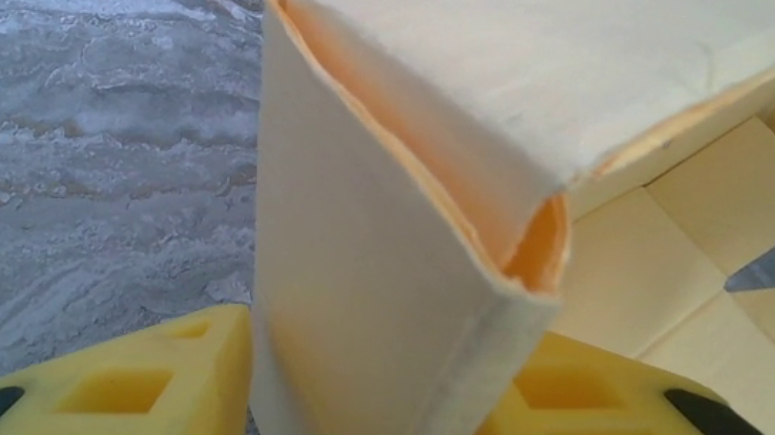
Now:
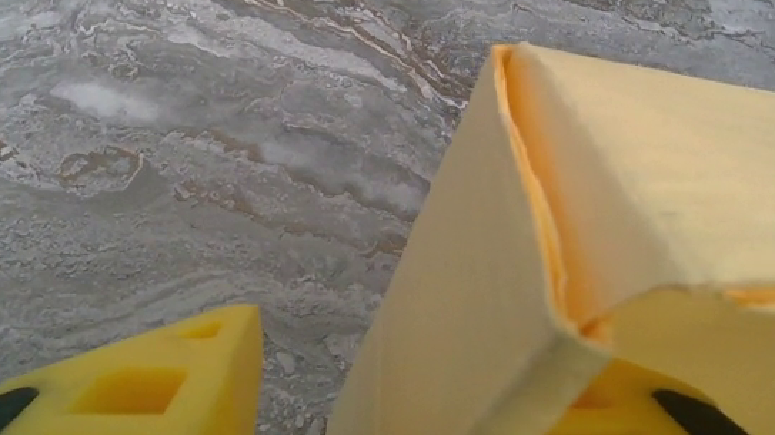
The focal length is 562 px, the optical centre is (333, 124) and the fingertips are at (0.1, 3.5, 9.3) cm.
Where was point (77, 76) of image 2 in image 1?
out of view
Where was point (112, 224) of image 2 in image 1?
out of view
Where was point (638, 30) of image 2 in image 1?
out of view
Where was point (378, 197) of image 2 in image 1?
[218, 133]
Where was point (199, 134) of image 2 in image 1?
out of view
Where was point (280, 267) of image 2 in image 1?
[137, 236]
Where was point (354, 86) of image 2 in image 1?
[160, 27]
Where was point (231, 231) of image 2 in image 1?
[72, 218]
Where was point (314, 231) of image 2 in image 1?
[162, 188]
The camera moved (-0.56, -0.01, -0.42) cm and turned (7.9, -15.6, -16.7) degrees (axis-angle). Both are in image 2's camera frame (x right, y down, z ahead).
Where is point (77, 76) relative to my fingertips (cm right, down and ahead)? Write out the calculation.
Match in image 1: out of view, so can't triangulate
Depth ≈ 18.0 cm
Right of the camera = (x − centre x) × depth / focal length = (77 − 333) × 18.0 / 562 = -8.2 cm
Down from the camera = (y − centre y) × depth / focal length = (76 − 124) × 18.0 / 562 = -1.5 cm
From the fingertips = (right, down, depth) − fingertips = (-8.2, -1.5, 18.0) − (0.1, 3.5, 9.3) = (-8.3, -5.0, 8.7) cm
If I closed now, would that point be between the fingertips? no
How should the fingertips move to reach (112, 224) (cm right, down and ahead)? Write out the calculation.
Match in image 1: out of view, so can't triangulate
Depth ≈ 15.0 cm
Right of the camera = (x − centre x) × depth / focal length = (112 − 333) × 15.0 / 562 = -5.9 cm
Down from the camera = (y − centre y) × depth / focal length = (224 − 124) × 15.0 / 562 = 2.7 cm
From the fingertips = (right, down, depth) − fingertips = (-5.9, 2.7, 15.0) − (0.1, 3.5, 9.3) = (-6.0, -0.8, 5.7) cm
If I closed now, would that point be between the fingertips? no
